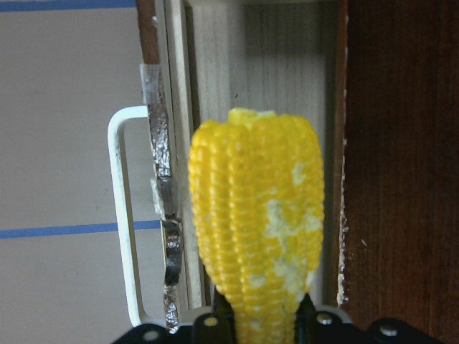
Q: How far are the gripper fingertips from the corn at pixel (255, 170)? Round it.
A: 8cm
